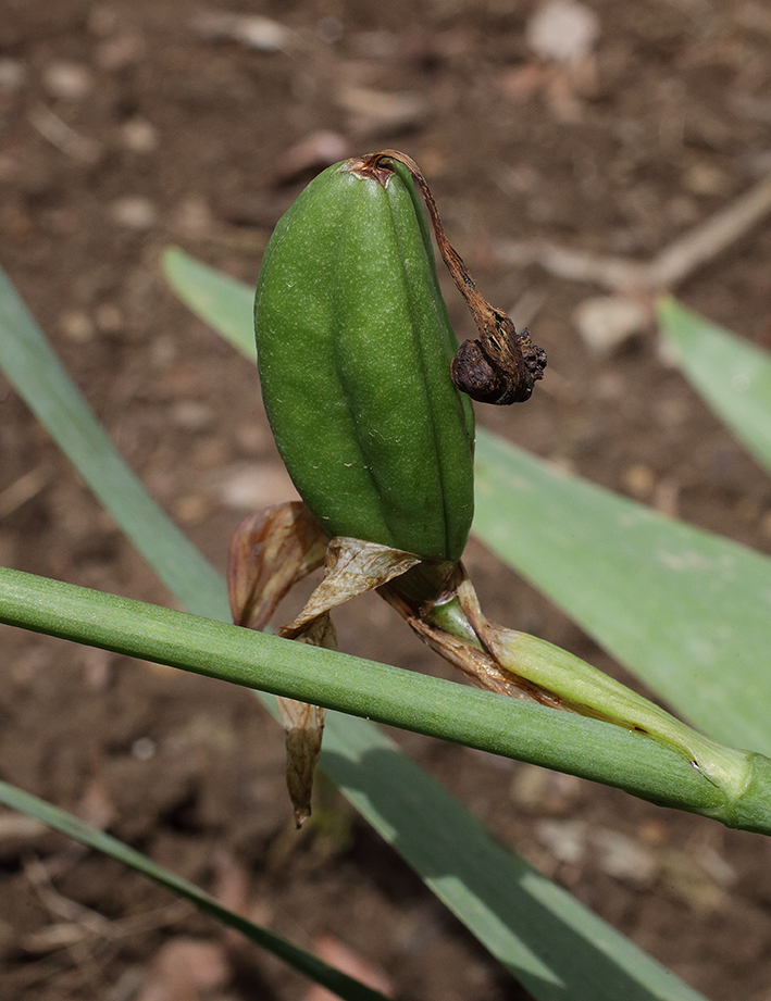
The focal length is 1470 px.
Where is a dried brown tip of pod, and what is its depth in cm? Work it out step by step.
Position in the image: (498, 335)
Edge pixels: (383, 150), (522, 402)
Size in the image = √((522 - 383)² + (402 - 150)²) = 288 px
Physical size ≈ 3.8 cm
Distance from the camera = focal length × physical size / size in the image = 1470 × 3.8 / 288 = 19.4 cm
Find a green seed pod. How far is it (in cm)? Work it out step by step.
Position in the image: (365, 365)
Edge pixels: (330, 170), (398, 548)
Size in the image = √((398 - 330)² + (548 - 170)²) = 384 px
Physical size ≈ 5.0 cm
Distance from the camera = focal length × physical size / size in the image = 1470 × 5.0 / 384 = 19.1 cm
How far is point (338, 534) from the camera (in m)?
0.206
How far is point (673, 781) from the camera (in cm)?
17.7
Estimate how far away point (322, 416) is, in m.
0.196
